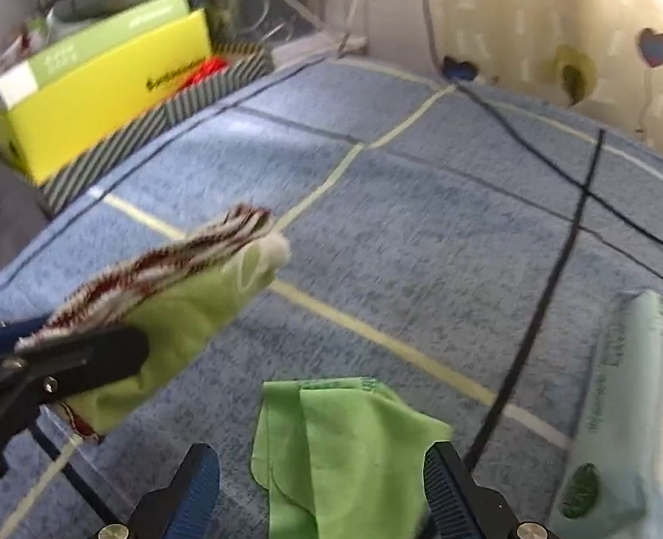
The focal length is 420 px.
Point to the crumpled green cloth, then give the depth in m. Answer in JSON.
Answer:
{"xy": [348, 486], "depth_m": 0.154}

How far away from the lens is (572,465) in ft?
0.48

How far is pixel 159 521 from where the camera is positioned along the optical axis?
0.228 ft

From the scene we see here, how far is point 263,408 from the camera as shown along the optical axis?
19.0 centimetres

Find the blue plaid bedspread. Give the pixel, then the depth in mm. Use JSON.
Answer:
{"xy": [456, 262], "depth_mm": 248}

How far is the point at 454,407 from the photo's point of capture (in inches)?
7.34

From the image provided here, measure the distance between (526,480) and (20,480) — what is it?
0.27 meters

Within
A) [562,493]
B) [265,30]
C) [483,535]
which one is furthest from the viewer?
[265,30]

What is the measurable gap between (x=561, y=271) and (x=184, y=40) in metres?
0.48

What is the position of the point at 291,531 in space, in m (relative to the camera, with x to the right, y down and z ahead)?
(-0.017, 0.108, 0.149)

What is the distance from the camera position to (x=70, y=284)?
10.00 inches

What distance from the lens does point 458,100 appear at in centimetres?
39.8

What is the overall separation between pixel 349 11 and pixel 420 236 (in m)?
0.51

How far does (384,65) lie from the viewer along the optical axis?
1.523ft

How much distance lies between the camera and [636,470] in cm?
10.3

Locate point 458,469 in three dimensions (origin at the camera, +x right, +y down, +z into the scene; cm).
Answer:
(3.3, 4.9, 9.3)

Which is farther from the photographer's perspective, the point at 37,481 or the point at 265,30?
the point at 265,30

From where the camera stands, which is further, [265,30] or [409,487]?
[265,30]

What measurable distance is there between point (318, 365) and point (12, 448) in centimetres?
18.9
